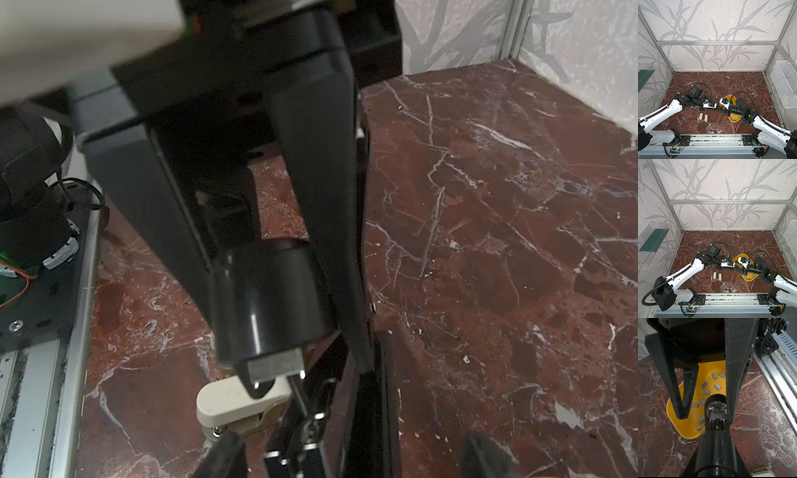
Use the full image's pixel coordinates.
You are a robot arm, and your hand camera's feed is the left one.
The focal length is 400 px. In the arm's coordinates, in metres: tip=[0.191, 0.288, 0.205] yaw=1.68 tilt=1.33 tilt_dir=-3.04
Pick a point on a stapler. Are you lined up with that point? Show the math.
Stapler: pixel (232, 404)
Going straight down, the gripper lands at: (343, 457)
Error right in the picture ~ -0.068 m
Error up in the picture ~ 0.087 m
Picture right, in the arm's axes = (cos(yaw), sin(yaw)) = (cos(1.68), sin(1.68)) = (-0.109, 0.994)
Picture up, in the arm's axes = (-sin(yaw), cos(yaw)) = (-0.994, -0.109)
Move = error right * picture right + error up * picture up = -0.068 * (-0.109, 0.994) + 0.087 * (-0.994, -0.109) = (-0.079, -0.077) m
Target = tip + move = (0.191, 0.288) + (-0.079, -0.077) = (0.112, 0.211) m
Length of the move = sqrt((-0.079)**2 + (-0.077)**2) = 0.110 m
Lined up (within 0.02 m)? 0.110 >= 0.02, so no
